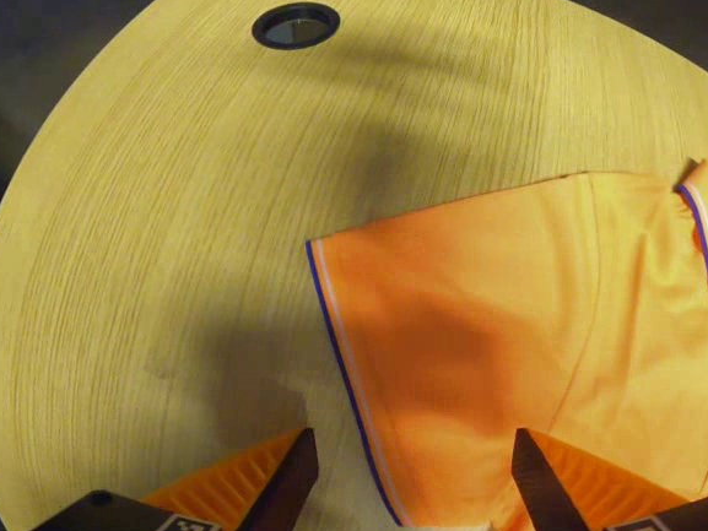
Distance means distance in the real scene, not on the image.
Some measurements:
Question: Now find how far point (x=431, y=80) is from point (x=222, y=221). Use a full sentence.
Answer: The real-world distance between point (x=222, y=221) and point (x=431, y=80) is approximately 140mm.

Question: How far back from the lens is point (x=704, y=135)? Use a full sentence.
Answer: Measured from the camera, point (x=704, y=135) is 196mm away.

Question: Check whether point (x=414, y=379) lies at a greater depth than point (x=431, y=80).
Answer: no

